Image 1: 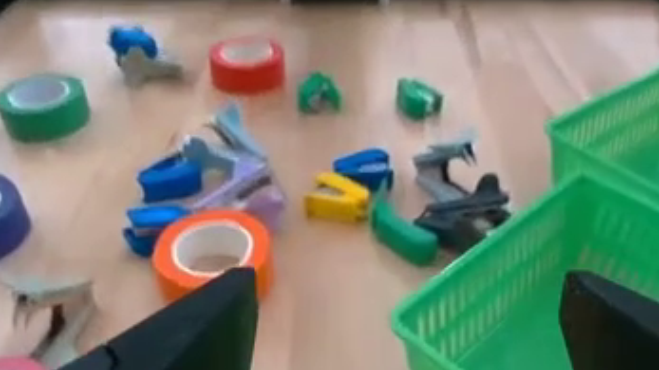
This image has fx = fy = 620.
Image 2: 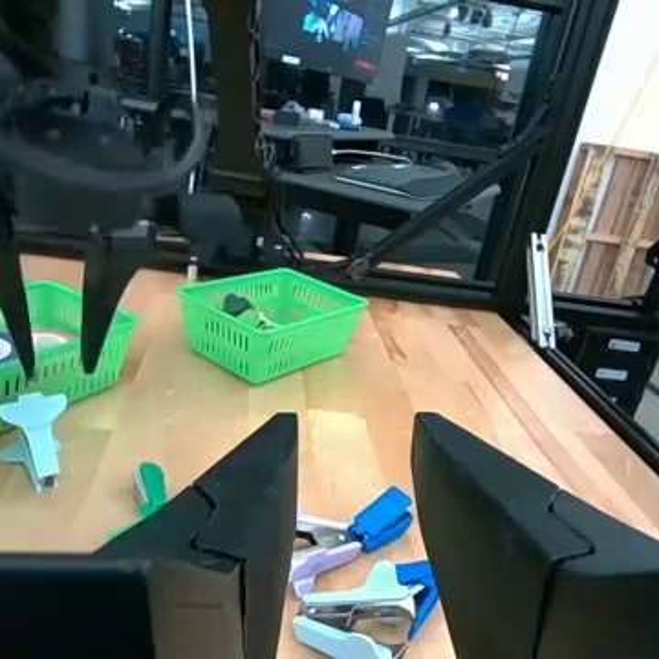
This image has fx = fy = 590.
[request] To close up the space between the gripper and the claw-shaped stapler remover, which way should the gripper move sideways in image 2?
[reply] left
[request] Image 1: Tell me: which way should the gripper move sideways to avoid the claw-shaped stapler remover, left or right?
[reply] right
